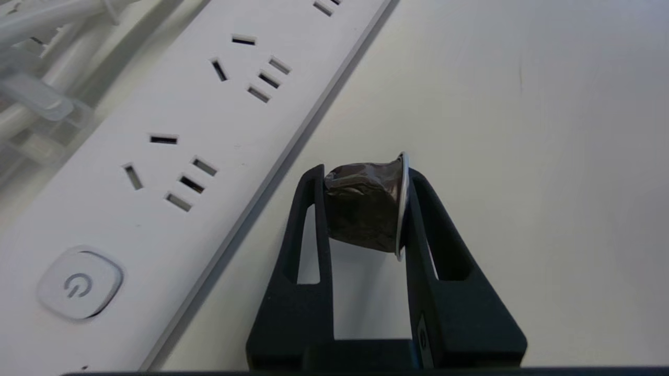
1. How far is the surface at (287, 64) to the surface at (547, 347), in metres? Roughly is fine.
0.16 m
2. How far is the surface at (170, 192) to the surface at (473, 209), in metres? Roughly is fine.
0.12 m
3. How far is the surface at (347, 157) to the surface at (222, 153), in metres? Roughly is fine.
0.05 m
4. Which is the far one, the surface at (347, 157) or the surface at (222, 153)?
The surface at (347, 157)
